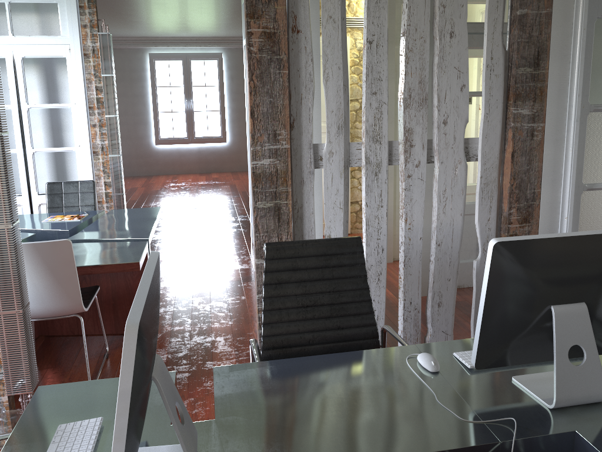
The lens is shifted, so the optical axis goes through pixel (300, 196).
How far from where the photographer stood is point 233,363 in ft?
10.6

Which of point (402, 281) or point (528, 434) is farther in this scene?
point (402, 281)

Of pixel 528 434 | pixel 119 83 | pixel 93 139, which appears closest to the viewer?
pixel 528 434

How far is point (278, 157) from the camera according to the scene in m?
2.36

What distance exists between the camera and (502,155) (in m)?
2.63

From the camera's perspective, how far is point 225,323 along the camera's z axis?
3.81 m

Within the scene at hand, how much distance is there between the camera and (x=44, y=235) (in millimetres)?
4035

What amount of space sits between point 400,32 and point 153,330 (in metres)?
4.29

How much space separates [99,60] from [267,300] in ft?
12.9

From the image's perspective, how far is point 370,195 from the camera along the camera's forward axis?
252 centimetres

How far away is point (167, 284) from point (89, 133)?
180cm

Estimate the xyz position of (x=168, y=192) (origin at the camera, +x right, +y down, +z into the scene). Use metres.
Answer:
(-2.43, -0.09, 9.52)

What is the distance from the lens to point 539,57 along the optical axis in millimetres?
2512

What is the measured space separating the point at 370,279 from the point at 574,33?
155 centimetres

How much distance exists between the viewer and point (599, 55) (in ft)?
8.64

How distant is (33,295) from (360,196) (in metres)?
4.10

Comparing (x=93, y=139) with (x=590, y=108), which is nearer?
(x=590, y=108)

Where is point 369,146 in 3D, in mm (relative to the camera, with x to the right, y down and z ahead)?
(326, -238, 2479)

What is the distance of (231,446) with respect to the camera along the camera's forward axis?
1.33m

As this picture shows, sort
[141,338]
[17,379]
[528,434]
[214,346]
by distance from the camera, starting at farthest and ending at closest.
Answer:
[214,346] → [17,379] → [528,434] → [141,338]

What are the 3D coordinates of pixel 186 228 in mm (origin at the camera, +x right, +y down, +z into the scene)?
(-1486, 411, 6732)

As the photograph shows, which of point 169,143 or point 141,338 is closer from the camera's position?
point 141,338

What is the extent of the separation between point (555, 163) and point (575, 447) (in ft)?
5.29
